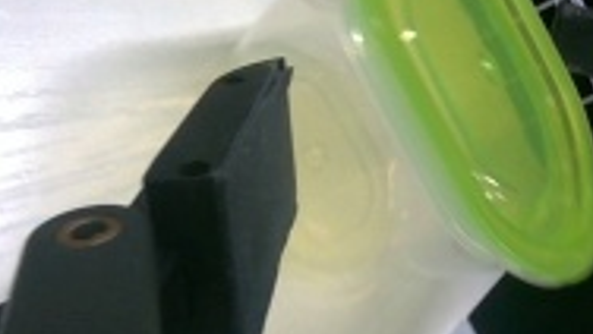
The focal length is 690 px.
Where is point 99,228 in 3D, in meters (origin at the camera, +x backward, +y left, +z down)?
(-0.083, 0.022, 0.007)

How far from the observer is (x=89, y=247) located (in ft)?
0.259

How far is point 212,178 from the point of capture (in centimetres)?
8.4

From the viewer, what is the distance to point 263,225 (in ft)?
0.345

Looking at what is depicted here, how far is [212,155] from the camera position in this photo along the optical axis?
8.9 cm

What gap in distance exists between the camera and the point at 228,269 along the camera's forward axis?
0.287 feet

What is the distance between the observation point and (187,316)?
9.0cm

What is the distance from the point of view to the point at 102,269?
0.074 metres

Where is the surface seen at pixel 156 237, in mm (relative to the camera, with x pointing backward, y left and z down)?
(-87, 17, 9)

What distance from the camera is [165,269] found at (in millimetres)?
87

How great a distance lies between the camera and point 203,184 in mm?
84
